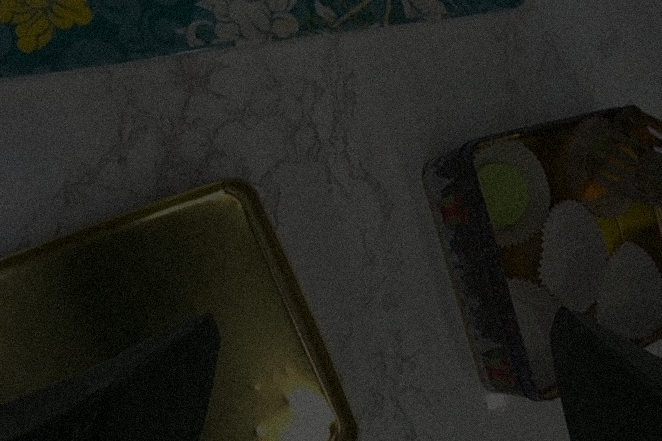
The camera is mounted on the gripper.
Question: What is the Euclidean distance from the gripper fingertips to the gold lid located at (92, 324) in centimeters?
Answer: The gap is 21.0cm.

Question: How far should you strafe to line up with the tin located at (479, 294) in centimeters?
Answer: Should be 6.1cm to the right.

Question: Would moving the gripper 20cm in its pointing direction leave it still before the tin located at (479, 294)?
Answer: No.

